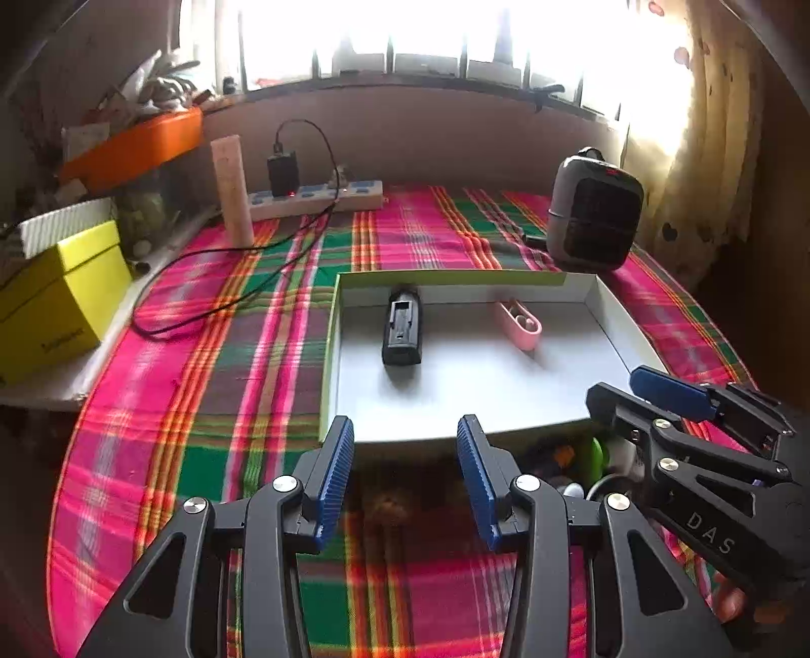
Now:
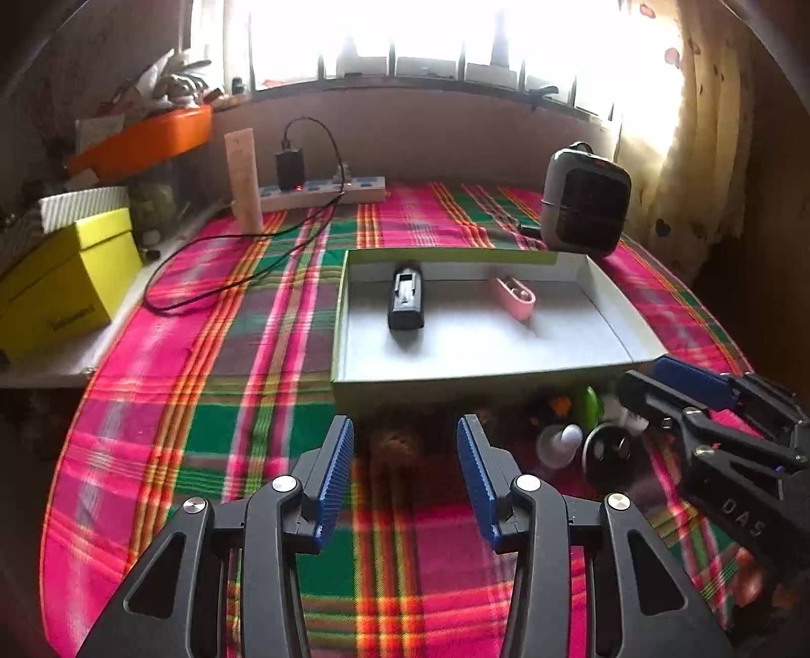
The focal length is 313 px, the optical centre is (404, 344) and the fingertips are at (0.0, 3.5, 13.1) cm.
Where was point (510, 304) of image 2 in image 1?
[514, 333]
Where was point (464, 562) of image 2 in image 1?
[457, 616]
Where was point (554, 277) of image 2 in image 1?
[561, 297]
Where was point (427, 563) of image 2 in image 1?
[420, 617]
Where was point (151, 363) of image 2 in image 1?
[140, 395]
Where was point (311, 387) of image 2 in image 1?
[300, 432]
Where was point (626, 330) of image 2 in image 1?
[634, 358]
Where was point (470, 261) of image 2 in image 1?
[471, 283]
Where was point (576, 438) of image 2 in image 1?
[578, 494]
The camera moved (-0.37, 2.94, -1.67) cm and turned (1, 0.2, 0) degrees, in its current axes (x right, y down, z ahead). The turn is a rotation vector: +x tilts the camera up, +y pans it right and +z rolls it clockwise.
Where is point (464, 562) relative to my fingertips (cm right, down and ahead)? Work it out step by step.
Match in image 1: (457, 616)
Lens distortion: too large to triangulate
Estimated depth ≈ 12.3 cm
Right of the camera ≈ 2.9 cm
Down from the camera ≈ 10.6 cm
From the fingertips = (right, down, depth) − fingertips = (2.9, 10.6, 12.3) − (0.0, 3.5, 13.1) = (2.9, 7.1, -0.8) cm
Between the fingers? no
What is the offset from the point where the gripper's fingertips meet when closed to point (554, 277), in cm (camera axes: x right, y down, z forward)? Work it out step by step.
Match in image 1: (561, 297)
Lens distortion: too large to triangulate
Estimated depth ≈ 29.1 cm
Right of the camera ≈ 15.4 cm
Down from the camera ≈ -6.9 cm
From the fingertips = (right, down, depth) − fingertips = (15.4, -6.9, 29.1) − (0.0, 3.5, 13.1) = (15.4, -10.4, 16.0) cm
Between the fingers? no
